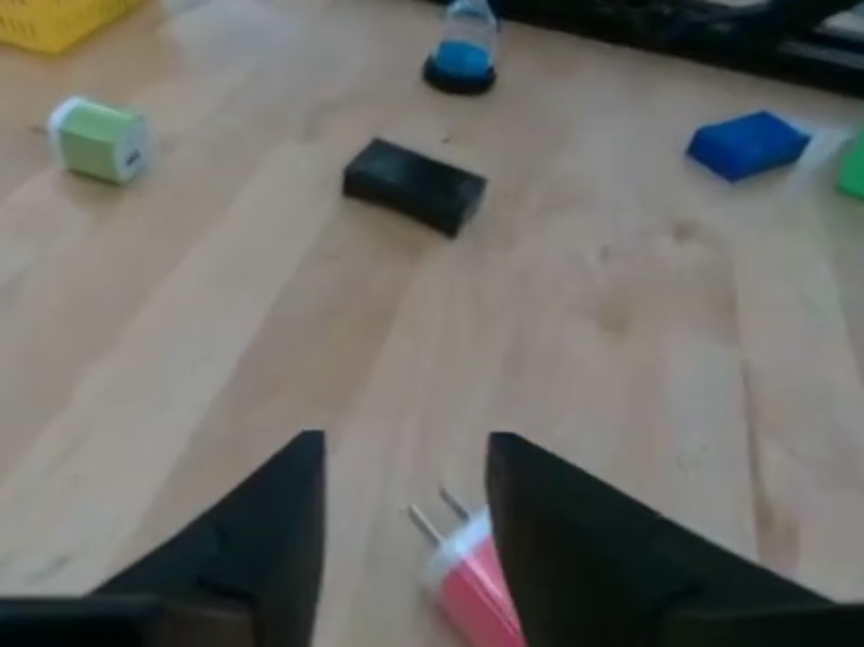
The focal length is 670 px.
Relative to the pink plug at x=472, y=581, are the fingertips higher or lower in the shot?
Higher
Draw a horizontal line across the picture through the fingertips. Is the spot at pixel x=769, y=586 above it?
No
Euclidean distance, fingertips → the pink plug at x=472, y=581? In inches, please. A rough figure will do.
About 3 inches
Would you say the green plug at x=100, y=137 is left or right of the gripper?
Left
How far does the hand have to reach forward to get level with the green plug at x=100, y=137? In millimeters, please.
About 217 millimeters
